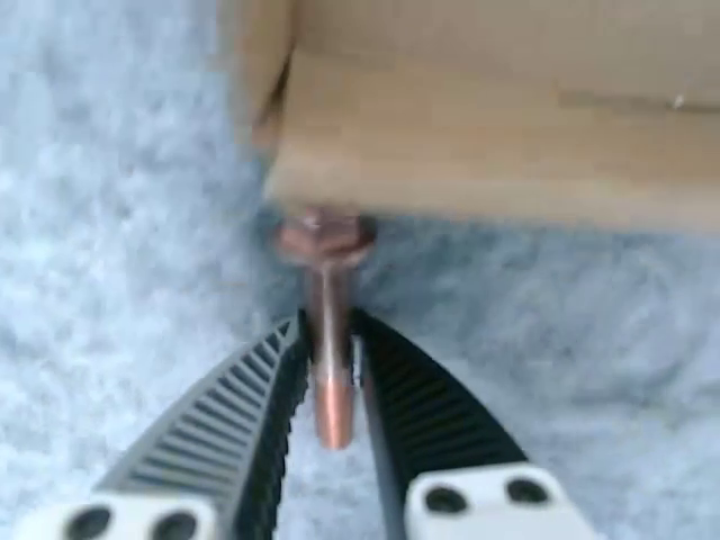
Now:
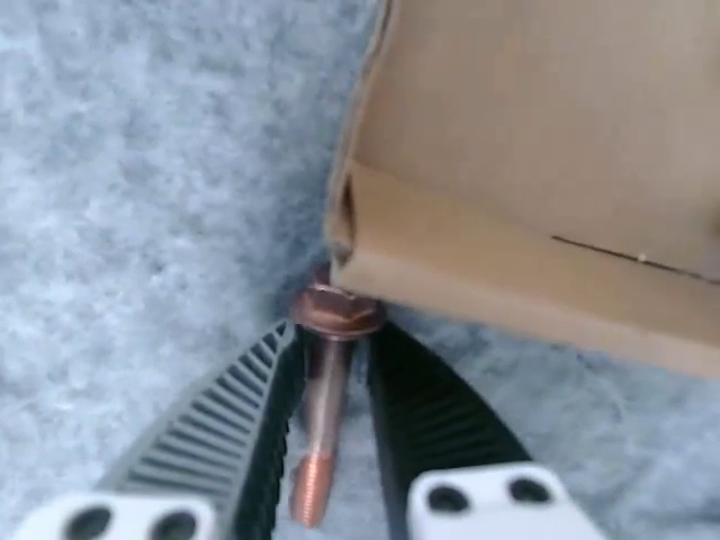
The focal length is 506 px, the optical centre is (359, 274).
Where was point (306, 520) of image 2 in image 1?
[337, 438]
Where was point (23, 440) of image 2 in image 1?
[51, 397]
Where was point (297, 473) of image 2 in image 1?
[320, 394]
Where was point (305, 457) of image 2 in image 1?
[323, 378]
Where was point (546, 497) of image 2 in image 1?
on the gripper
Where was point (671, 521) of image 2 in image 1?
out of view
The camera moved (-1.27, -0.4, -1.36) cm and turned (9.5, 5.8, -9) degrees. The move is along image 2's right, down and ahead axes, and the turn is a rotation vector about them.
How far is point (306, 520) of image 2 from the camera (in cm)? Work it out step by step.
Same point in image 1: (337, 438)
Lens distortion: small
With the camera's turn undone = (337, 438) rotated by (-9.5, -5.8, 9) degrees = (247, 529)
Shift in x = 247 - 306 = -59 px
Pixels from centre = 247 - 359 = -112 px
Depth = (focal length × move right - pixels from centre × move ahead) / shift = (506 × (-1.27) - (-112) × (-1.36)) / (-59) = (-642.62 - 152.32) / (-59) = -794.94 / (-59) = 13.5 cm
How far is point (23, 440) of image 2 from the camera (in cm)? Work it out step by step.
Same point in image 1: (51, 397)
Lens distortion: small
With the camera's turn undone = (51, 397) rotated by (-9.5, -5.8, 9) degrees = (-67, 441)
Shift in x = -67 - 23 = -90 px
Pixels from centre = -67 - 359 = -426 px
Depth = (focal length × move right - pixels from centre × move ahead) / shift = (506 × (-1.27) - (-426) × (-1.36)) / (-90) = (-642.62 - 579.36) / (-90) = -1221.98 / (-90) = 13.6 cm
